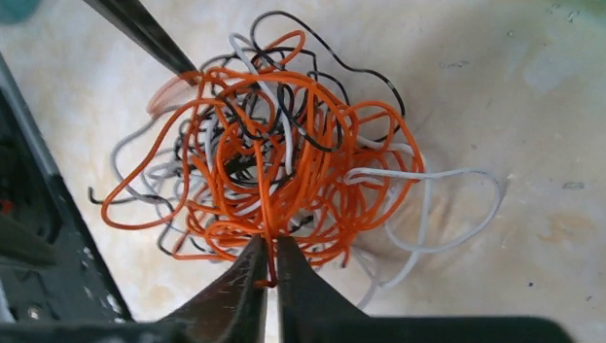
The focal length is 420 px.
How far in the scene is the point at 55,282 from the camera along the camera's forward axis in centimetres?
30.8

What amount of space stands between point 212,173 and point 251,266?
5.1 cm

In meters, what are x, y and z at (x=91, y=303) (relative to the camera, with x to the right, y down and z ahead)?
(-0.148, 0.092, 0.283)

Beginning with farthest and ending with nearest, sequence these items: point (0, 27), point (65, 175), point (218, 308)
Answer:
point (0, 27) → point (65, 175) → point (218, 308)

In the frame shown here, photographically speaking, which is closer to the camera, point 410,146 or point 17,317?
point 410,146

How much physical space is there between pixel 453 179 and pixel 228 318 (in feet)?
0.388

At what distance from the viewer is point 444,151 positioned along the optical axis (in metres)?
0.169

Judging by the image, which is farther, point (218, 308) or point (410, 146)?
point (410, 146)

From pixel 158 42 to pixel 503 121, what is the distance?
0.124m

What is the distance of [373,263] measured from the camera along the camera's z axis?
0.180 meters

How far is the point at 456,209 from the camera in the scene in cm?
16.4

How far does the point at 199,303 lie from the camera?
0.084 m

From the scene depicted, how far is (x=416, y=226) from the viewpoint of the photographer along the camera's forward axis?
17.2cm

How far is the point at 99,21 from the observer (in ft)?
1.034

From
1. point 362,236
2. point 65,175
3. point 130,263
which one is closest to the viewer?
point 362,236

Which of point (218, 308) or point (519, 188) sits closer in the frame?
point (218, 308)

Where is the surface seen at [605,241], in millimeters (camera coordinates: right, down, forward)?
(98, 23, 139)

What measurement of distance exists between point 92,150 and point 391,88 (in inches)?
9.02

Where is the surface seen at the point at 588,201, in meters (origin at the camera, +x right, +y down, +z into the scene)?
(0.095, 0.010, 0.142)

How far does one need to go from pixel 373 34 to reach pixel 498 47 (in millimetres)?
53

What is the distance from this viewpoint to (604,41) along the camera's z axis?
145 millimetres

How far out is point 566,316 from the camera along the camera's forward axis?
0.142 meters

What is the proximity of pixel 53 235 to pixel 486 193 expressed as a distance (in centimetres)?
30.5
